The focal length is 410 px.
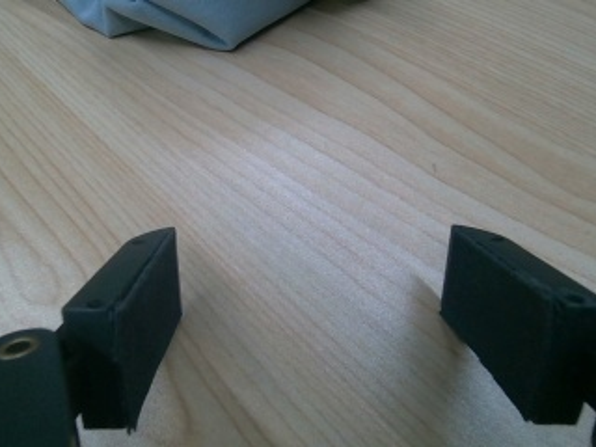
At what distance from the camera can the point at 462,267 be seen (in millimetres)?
84

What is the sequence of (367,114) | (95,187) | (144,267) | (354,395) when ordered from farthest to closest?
(367,114)
(95,187)
(354,395)
(144,267)

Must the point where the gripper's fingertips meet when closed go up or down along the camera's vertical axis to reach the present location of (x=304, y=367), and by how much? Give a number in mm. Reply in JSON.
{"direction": "down", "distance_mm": 27}

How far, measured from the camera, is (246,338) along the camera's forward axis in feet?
0.32

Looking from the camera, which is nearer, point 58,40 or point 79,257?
point 79,257

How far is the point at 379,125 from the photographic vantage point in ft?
0.44

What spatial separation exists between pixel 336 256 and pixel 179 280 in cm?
4.1

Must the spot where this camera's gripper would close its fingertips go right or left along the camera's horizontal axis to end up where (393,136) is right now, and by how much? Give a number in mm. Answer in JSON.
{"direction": "right", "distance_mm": 29}

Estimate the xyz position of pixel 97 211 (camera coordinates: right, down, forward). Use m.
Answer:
(-0.057, -0.003, 0.113)

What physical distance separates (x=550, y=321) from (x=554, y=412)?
1.6 cm

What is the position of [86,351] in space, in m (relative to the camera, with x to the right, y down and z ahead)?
(-0.032, 0.019, 0.059)

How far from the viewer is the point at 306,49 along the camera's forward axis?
153 millimetres

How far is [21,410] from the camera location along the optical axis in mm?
45

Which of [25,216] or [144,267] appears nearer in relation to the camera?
[144,267]

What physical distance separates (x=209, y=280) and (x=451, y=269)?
0.190ft

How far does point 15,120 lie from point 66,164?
0.03 metres

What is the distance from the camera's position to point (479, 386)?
95mm

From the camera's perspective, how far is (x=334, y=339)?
97 millimetres

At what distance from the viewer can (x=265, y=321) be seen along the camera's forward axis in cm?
9.9

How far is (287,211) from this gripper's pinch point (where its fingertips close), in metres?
0.01

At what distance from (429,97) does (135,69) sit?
0.11m

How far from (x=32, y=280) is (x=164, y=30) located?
0.10 meters

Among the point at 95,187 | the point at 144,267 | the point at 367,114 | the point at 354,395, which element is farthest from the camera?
the point at 367,114

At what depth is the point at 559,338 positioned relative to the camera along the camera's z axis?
6.3 cm

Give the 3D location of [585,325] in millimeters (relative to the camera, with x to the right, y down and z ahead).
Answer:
(43, 15, 62)

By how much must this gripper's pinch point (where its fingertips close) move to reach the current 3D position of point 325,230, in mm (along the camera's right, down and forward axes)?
(5, -5, 1)

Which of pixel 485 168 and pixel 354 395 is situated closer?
pixel 354 395
